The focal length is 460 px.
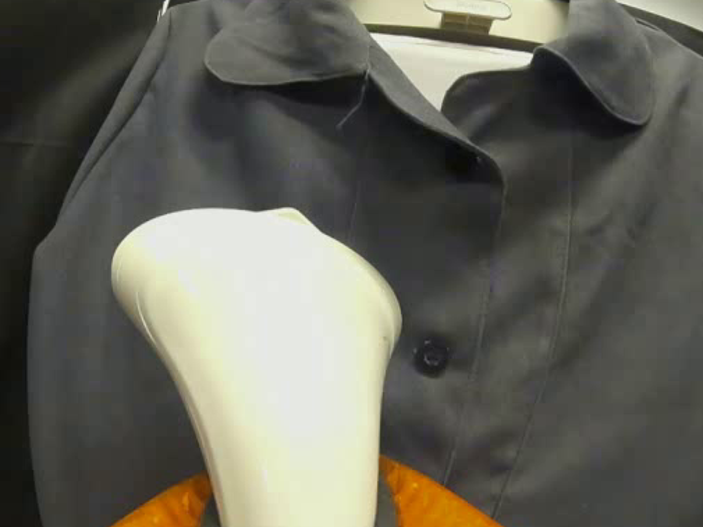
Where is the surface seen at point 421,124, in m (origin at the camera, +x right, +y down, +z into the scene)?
(0.030, -0.065, 0.179)

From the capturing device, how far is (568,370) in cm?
18.6

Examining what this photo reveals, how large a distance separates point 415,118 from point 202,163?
0.347ft

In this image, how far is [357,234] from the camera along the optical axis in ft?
0.655

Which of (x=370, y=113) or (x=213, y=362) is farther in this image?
(x=370, y=113)

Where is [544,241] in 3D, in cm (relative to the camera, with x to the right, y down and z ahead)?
(8.7, -1.2, 19.1)

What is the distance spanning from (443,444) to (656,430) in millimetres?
113

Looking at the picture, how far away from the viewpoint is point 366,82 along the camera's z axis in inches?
7.79

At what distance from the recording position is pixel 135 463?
7.32 inches

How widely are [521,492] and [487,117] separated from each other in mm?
204

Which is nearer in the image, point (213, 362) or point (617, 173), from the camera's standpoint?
point (213, 362)

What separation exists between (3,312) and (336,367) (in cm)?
74.7

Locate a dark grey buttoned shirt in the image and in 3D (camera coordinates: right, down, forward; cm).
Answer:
(568,314), at (9.8, 2.5, 18.7)

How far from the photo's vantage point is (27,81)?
59.1cm

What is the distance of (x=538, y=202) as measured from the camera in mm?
193

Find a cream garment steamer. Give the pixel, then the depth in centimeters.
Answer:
(270, 369), 10.9 centimeters

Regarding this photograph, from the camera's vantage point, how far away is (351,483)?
0.101 meters

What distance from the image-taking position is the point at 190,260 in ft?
0.383

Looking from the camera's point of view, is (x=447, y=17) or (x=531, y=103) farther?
(x=447, y=17)
